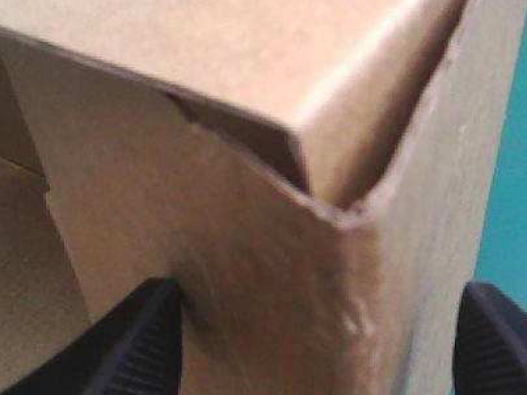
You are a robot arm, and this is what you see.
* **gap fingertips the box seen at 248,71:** 60 millimeters
